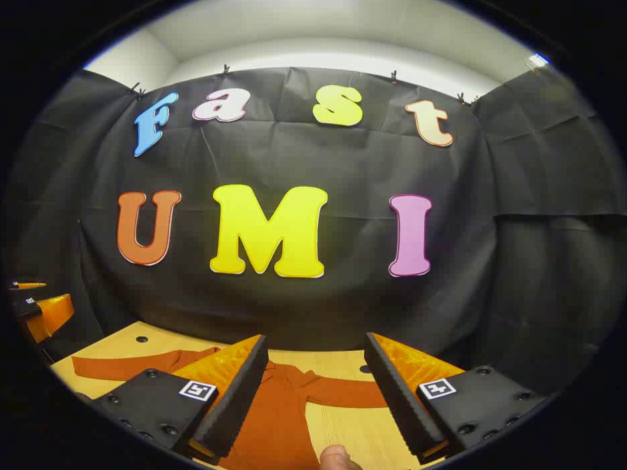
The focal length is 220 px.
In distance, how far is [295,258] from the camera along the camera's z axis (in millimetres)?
665

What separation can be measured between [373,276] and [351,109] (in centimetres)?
76.7

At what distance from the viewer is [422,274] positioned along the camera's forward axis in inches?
27.21

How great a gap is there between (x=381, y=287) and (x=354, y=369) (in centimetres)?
34.2

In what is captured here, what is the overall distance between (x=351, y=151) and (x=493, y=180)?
70.5 cm

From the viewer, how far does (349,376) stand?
1.771 feet

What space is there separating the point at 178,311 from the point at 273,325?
0.37 meters

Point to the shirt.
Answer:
(276, 424)

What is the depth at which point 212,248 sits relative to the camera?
0.65 metres

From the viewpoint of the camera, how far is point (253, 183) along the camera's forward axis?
679 millimetres

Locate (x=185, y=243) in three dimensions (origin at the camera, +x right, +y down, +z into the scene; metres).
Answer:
(-0.435, 0.030, 0.637)

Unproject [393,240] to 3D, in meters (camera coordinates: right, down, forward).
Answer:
(0.274, 0.019, 0.694)

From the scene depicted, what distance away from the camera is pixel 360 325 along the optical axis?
0.69 meters

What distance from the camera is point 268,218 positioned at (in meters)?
0.68

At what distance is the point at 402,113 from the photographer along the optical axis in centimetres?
76.4

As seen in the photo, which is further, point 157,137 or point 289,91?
point 289,91
